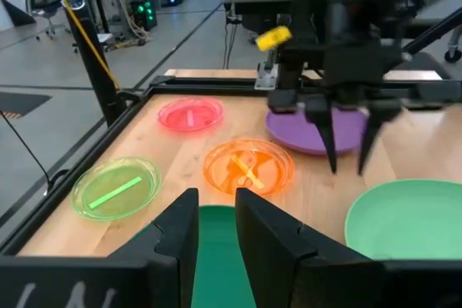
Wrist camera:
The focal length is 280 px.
The orange plate at (248, 167) within 20 cm of the fingers' ends?
no
